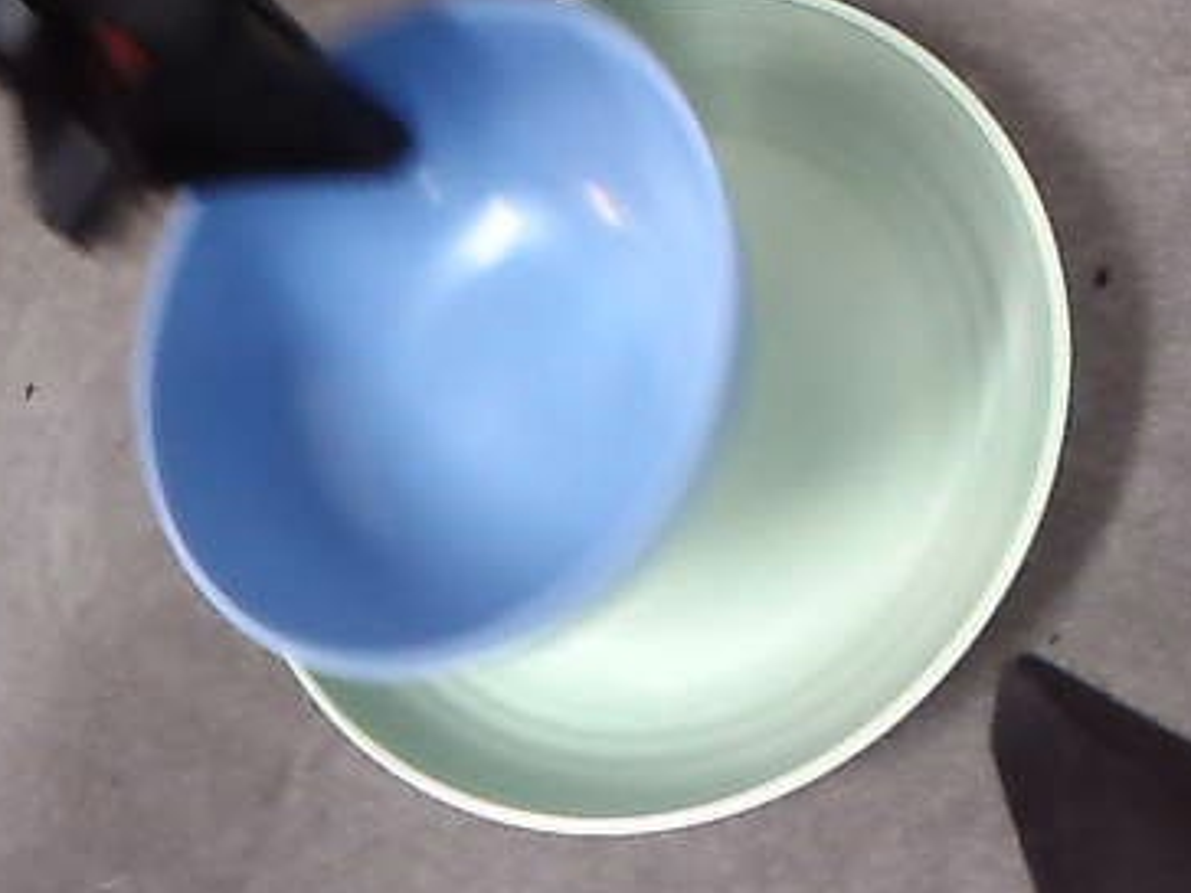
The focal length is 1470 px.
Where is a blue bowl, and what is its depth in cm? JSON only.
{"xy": [436, 381], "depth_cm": 34.7}
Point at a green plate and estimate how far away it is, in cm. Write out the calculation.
Location: (842, 554)
Endpoints: (571, 830), (906, 41)
Size in pixels = sqrt((906 - 571)^2 + (830 - 41)^2) = 857 px
Physical size: about 18.1 cm
Depth = focal length * physical size / size in pixels = 1470 * 18.1 / 857 = 31.0 cm
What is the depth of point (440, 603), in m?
0.316
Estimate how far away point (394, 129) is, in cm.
31.4
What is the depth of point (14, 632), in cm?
41.9
